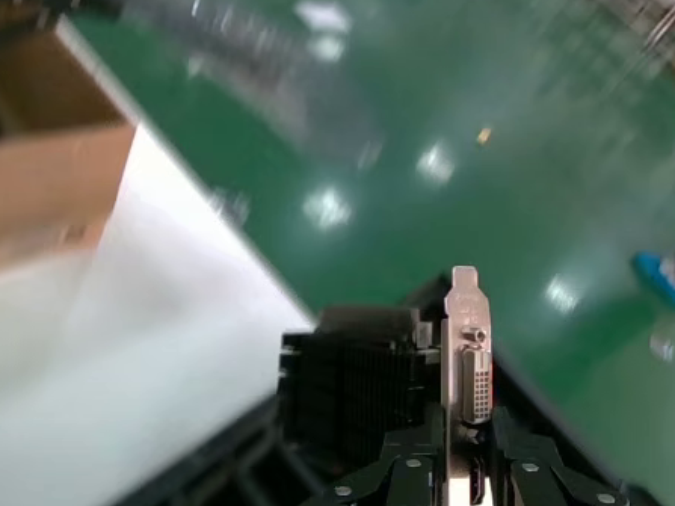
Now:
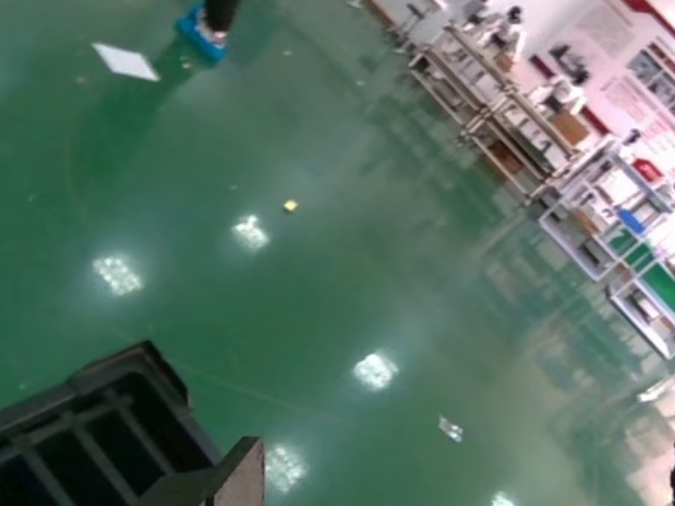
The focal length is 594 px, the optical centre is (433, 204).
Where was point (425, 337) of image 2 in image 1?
[622, 258]
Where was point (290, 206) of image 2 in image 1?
[482, 138]
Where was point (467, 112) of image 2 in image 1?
[649, 18]
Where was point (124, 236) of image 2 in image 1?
[342, 177]
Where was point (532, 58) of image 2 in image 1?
out of view
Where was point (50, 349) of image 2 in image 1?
[300, 278]
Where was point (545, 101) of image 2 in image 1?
out of view
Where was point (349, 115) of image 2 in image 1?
[525, 38]
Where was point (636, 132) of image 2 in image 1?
out of view
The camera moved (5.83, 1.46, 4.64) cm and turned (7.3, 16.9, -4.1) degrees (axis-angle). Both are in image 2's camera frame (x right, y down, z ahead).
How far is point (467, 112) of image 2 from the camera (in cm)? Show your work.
Same point in image 1: (649, 18)
Lens distortion: small
With the camera's turn undone = (649, 18) rotated by (-7.3, -16.9, 4.1) degrees = (470, 116)
Disparity in y = 116 − 112 = 4 px, too small to triangulate
Estimated depth ≈ 661.0 cm
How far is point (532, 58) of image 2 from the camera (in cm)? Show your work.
Same point in image 1: out of view, so can't triangulate
Estimated depth ≈ 674.0 cm
